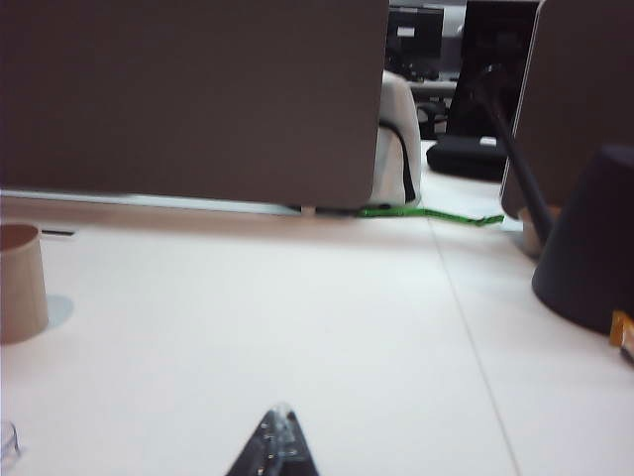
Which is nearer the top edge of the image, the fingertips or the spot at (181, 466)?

the fingertips

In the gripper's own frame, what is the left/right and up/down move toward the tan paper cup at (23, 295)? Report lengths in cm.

left by 26.4 centimeters, down by 17.4 centimeters

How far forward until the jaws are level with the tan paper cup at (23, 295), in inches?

9.8 inches

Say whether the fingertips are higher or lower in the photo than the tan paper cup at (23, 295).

lower

